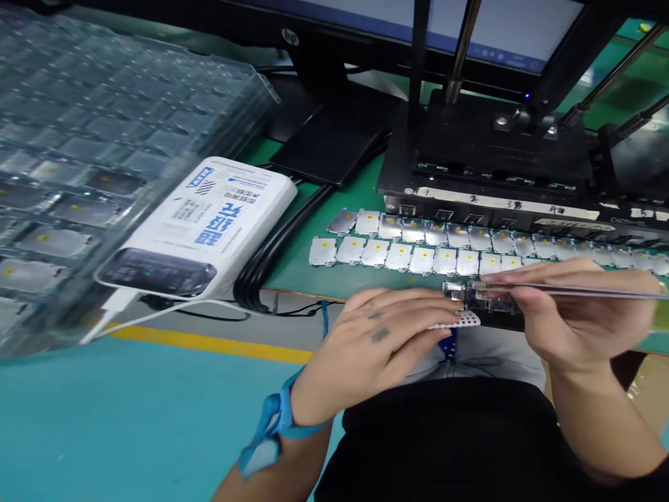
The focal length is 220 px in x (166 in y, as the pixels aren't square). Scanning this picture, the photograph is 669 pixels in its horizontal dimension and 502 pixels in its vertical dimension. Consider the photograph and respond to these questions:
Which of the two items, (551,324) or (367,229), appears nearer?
(551,324)

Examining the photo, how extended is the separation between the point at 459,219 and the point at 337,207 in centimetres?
12.4

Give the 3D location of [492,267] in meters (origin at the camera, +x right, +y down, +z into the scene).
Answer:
(0.143, 0.022, 0.172)

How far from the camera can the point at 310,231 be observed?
0.235 meters

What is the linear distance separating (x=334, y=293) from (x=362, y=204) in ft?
0.380

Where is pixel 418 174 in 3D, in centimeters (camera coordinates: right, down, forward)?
(6.5, -8.6, 17.0)

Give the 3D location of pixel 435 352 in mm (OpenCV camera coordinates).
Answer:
(181, 260, 382)

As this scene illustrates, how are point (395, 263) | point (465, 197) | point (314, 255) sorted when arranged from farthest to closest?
point (314, 255)
point (395, 263)
point (465, 197)

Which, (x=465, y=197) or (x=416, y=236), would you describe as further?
(x=416, y=236)

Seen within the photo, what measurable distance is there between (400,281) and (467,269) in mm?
65

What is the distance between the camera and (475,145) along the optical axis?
13.9cm

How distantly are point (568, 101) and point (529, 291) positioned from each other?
234 mm

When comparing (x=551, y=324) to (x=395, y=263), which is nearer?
(x=551, y=324)

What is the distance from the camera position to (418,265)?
19.2 centimetres

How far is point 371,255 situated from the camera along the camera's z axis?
0.208 meters

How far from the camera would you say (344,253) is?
215 mm

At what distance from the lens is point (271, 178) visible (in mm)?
220

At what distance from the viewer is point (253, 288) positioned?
9.01 inches

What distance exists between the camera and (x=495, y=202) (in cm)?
14.5

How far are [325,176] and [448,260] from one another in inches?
6.33

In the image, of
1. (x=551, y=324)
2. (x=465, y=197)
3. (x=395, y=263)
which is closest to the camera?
(x=551, y=324)

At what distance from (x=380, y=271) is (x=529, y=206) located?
15.2 centimetres

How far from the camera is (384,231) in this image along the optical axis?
8.39 inches
